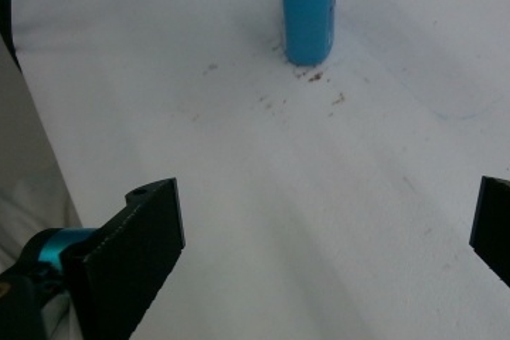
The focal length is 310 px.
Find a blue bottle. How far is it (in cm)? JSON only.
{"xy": [309, 14], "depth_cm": 24.3}
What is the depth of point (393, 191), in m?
0.25
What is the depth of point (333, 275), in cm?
22.7
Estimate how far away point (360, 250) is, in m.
0.23
